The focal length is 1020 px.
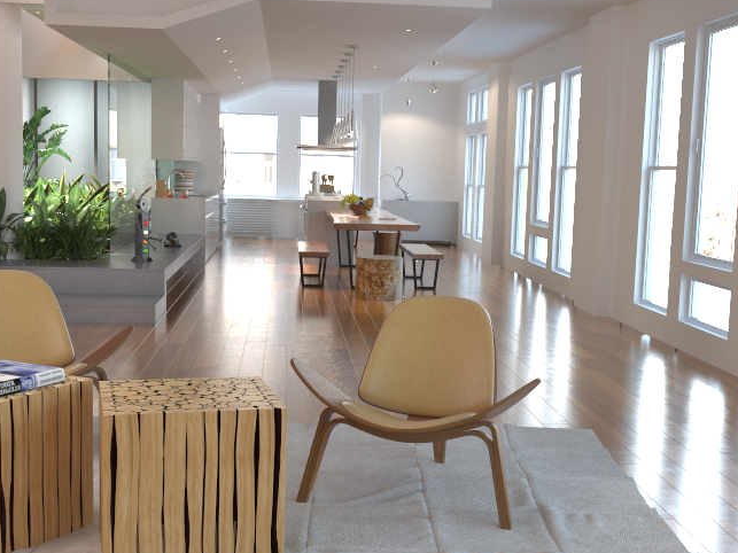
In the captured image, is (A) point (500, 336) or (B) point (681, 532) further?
(A) point (500, 336)

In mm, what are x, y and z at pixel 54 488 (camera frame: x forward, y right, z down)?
(3342, -1035, 698)

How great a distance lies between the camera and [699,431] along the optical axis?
506 centimetres

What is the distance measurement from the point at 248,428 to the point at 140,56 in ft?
24.7

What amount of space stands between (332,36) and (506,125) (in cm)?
421

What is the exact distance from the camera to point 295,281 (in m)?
11.2

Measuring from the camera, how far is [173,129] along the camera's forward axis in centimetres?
1262

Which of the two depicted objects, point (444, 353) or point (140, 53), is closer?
point (444, 353)

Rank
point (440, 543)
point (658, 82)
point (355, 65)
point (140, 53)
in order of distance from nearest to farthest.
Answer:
point (440, 543), point (658, 82), point (140, 53), point (355, 65)

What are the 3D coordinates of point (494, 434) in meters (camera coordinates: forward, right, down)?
(3.62, 0.45, 0.56)

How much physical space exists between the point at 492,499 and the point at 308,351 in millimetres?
3195

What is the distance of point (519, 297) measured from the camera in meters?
10.3

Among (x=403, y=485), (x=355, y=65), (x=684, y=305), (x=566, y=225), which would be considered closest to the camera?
(x=403, y=485)

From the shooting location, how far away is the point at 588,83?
373 inches

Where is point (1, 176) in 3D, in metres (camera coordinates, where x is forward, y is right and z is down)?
(8.93, -3.21, -0.88)

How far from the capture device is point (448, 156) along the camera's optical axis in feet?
57.4

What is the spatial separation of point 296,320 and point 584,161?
3213mm

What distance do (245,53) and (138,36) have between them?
277 cm

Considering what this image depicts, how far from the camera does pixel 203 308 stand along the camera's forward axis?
29.3ft

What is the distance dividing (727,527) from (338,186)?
14694 mm

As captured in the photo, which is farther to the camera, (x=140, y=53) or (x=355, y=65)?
(x=355, y=65)

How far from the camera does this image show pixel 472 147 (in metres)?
16.6

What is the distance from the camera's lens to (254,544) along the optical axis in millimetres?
3165
